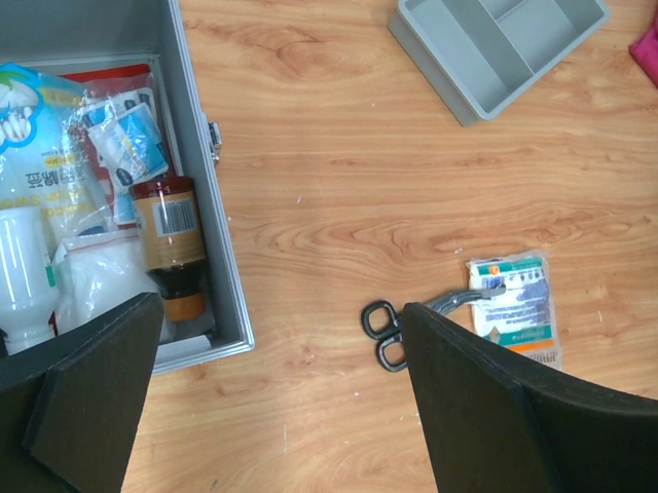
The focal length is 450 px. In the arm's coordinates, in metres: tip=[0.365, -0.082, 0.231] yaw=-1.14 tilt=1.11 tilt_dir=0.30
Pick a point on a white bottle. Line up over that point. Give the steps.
White bottle: pixel (14, 277)
Going straight down, the gripper lands at: (232, 322)
Offset right in the picture ~ -0.128 m
Offset up in the picture ~ 0.025 m
Picture right, in the arm's axes = (cos(yaw), sin(yaw)) = (cos(-1.14), sin(-1.14)) = (0.418, -0.909)
Picture up, in the arm's axes = (-sin(yaw), cos(yaw)) = (0.909, 0.418)
Move = offset right * picture right + offset up * picture up = -0.128 * (0.418, -0.909) + 0.025 * (0.909, 0.418) = (-0.031, 0.127) m
Goal = tip + move = (0.365, -0.082) + (-0.031, 0.127) = (0.334, 0.045) m
Length of the move = sqrt((-0.031)**2 + 0.127**2) = 0.131 m
Lined up to begin with (within 0.02 m)? 0.131 >= 0.02, so no
